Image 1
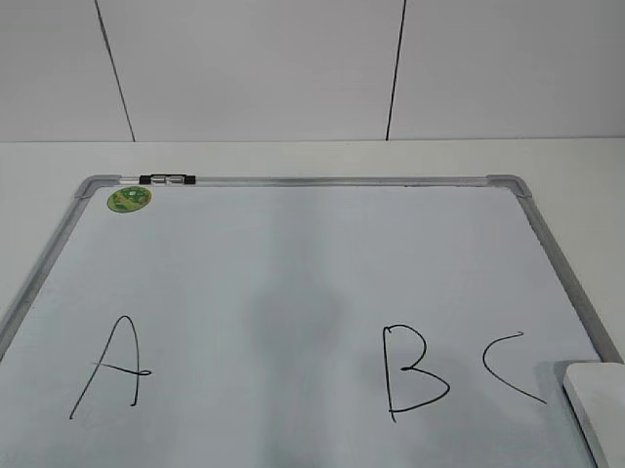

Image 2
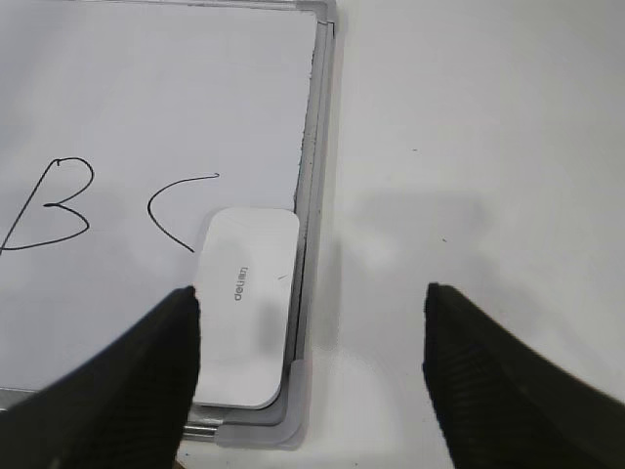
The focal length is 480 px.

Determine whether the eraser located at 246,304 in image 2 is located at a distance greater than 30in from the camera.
No.
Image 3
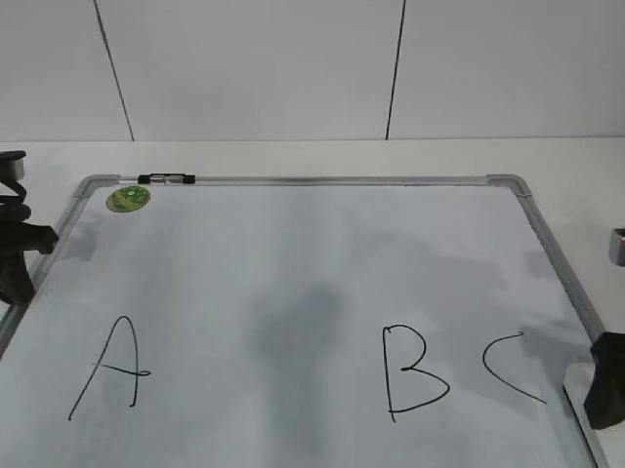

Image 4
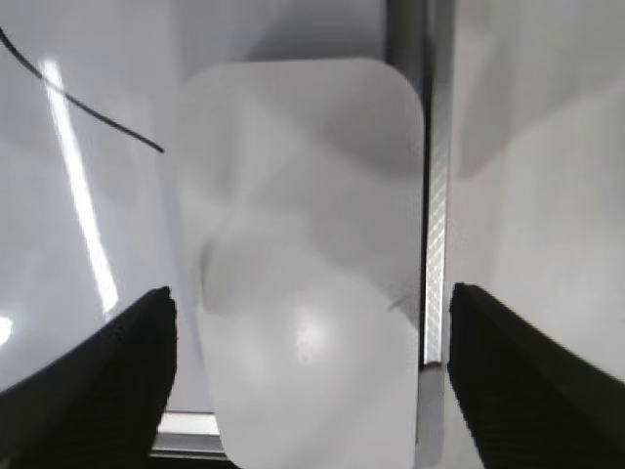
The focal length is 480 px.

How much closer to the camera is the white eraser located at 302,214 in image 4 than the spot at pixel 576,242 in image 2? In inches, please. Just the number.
10.0
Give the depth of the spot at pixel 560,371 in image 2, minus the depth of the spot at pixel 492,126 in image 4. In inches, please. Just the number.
-2.7
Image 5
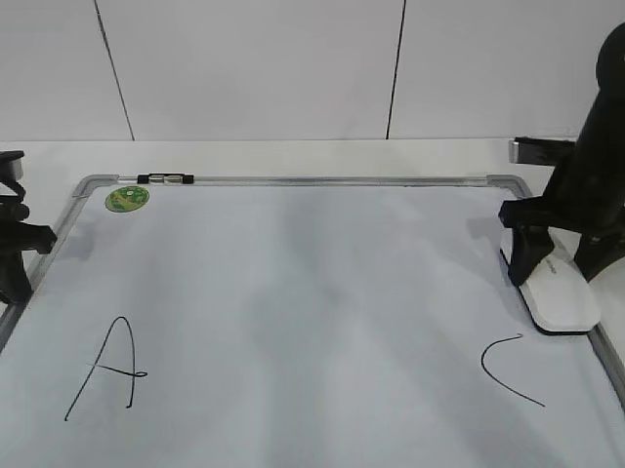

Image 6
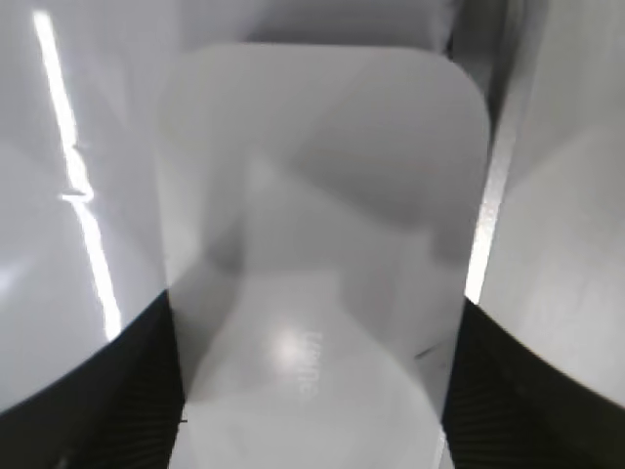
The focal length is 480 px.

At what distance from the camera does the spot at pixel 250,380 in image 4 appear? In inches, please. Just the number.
5.5
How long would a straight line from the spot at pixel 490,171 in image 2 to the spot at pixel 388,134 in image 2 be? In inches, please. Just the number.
3.7
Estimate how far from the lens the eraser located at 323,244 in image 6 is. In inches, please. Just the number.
3.7
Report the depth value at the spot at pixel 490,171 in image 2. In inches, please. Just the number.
16.3
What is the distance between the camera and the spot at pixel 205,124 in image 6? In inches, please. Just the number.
3.5
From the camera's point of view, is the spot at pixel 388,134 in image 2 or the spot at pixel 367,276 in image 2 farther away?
spot at pixel 388,134 in image 2
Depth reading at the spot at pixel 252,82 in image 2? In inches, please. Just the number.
18.1
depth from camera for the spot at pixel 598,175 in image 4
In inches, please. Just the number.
6.0
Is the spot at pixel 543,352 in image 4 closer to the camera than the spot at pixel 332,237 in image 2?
Yes.
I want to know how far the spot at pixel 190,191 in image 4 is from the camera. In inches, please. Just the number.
4.9
